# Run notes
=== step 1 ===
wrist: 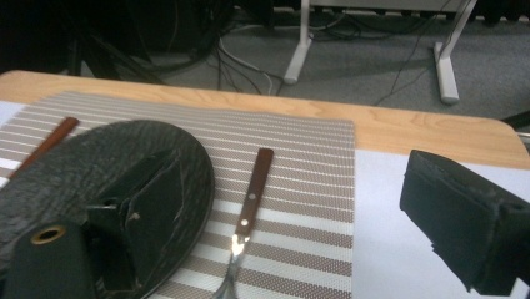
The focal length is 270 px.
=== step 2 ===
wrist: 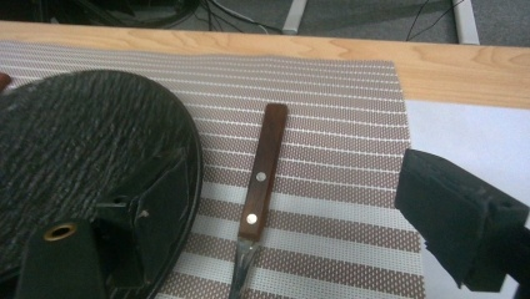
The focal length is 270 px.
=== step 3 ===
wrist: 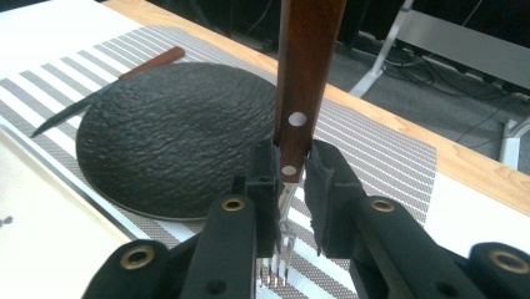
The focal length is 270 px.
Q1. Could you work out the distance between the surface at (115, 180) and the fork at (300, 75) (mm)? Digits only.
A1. 201

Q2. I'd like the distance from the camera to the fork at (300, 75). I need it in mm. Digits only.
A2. 69

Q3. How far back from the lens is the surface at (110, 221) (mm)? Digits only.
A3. 199

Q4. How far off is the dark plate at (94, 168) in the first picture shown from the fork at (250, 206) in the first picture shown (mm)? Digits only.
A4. 174

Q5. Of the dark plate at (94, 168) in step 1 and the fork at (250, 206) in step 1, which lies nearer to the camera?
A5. fork

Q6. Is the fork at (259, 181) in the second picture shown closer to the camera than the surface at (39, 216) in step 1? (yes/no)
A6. yes

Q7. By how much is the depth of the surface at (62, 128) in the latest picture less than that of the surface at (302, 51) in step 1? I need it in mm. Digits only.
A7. 1276

